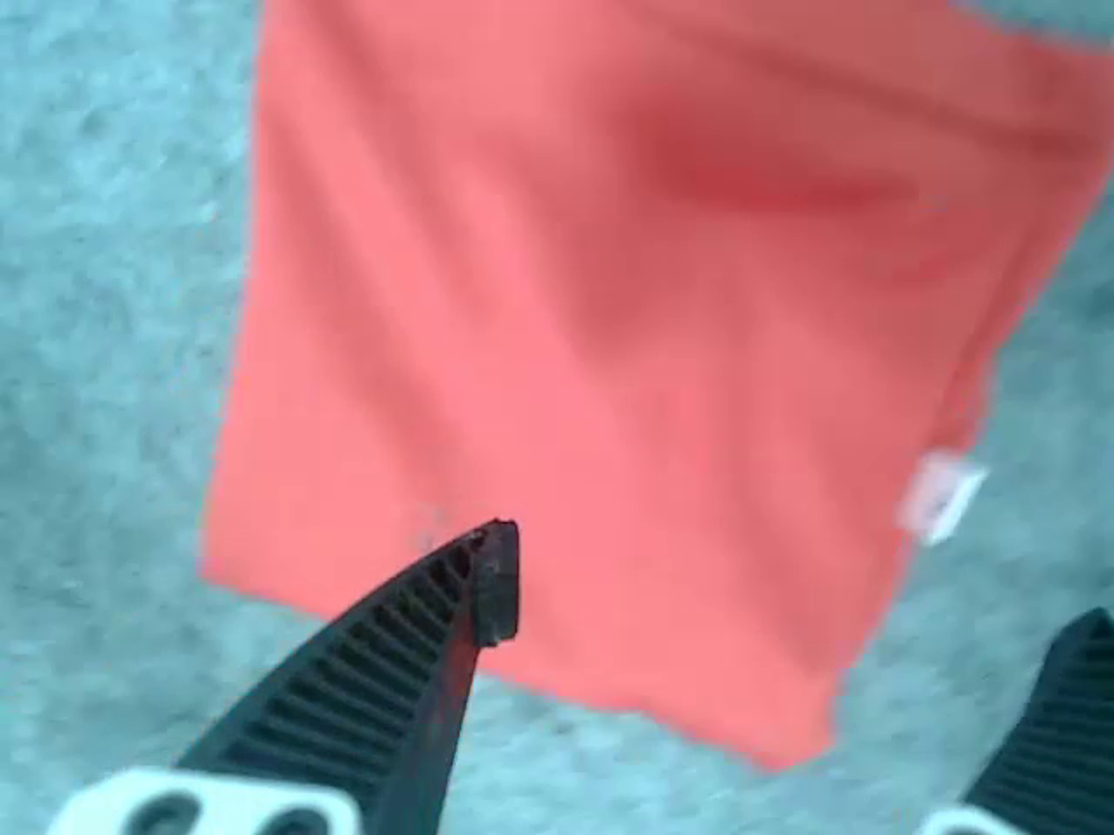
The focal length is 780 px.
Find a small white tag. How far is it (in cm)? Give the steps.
Pixel: (939, 491)
Edges: (913, 539), (962, 458)
Size in the image = √((962 − 913)² + (539 − 458)²) = 95 px
Physical size ≈ 2.2 cm
Distance = focal length × physical size ÷ size in the image = 780 × 2.2 ÷ 95 = 18.1 cm
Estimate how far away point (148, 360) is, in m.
0.188
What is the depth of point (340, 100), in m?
0.167
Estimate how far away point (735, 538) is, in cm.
19.2
